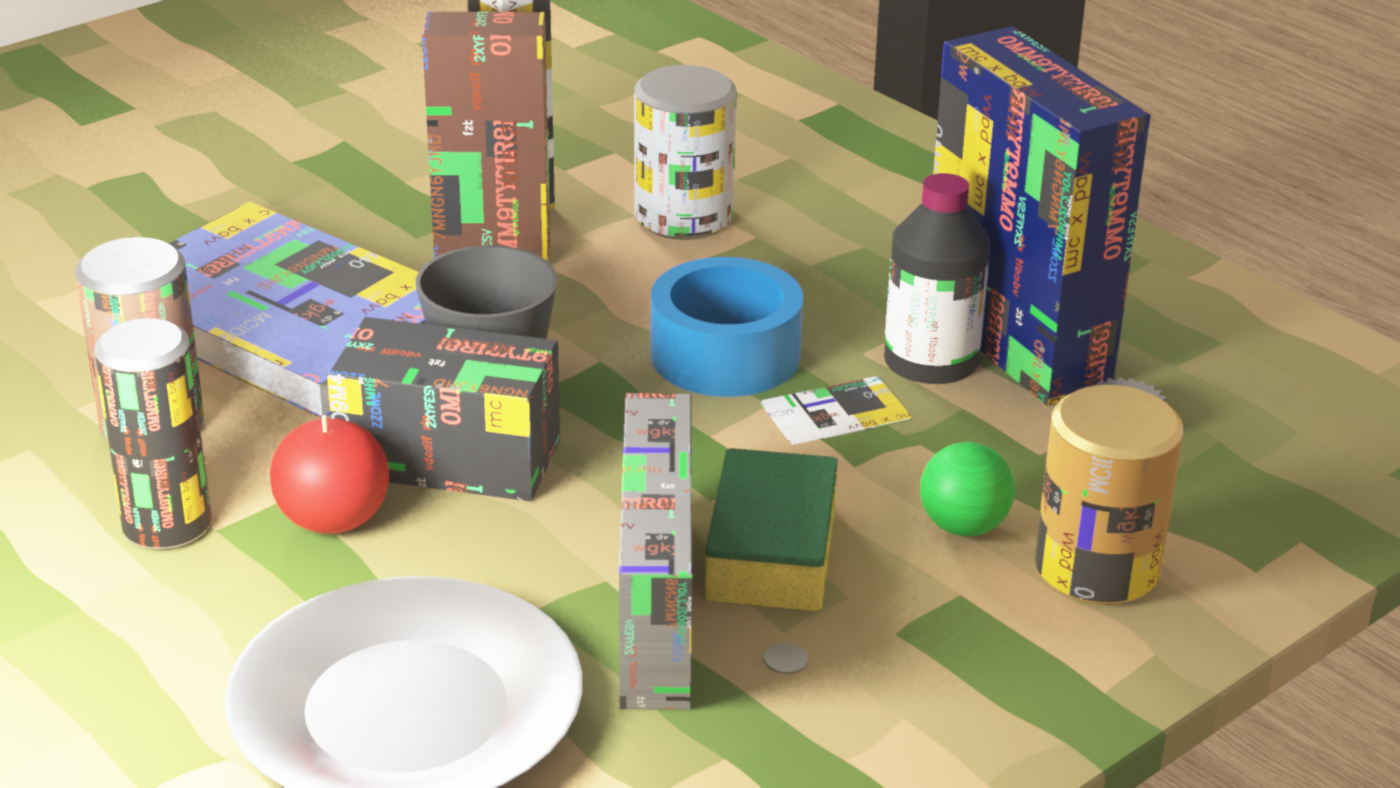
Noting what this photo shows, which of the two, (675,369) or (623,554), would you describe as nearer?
(623,554)

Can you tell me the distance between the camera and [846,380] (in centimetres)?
152.4

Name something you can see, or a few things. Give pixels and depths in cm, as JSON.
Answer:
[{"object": "can", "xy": [684, 151], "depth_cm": 163.6}, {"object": "card", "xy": [835, 410], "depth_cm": 149.2}]

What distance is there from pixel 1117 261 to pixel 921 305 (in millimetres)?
129

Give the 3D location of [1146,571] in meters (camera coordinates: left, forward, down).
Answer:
(-0.258, 1.318, 0.103)

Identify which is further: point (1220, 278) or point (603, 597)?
point (1220, 278)

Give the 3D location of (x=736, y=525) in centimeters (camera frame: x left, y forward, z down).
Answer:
(-2.1, 132.2, 7.6)

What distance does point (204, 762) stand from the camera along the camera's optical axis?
3.948ft

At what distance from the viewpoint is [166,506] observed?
1.335 metres

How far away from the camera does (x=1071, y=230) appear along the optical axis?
1.429 metres

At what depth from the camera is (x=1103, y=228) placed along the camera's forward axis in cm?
144.2

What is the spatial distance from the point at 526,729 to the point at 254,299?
0.463 metres

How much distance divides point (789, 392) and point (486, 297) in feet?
0.696

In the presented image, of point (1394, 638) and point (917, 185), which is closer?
point (917, 185)

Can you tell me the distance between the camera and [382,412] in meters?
1.388

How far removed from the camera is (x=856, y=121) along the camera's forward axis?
72.76 inches

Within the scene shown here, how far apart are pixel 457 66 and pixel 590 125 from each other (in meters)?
0.292

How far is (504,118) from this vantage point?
5.166 feet
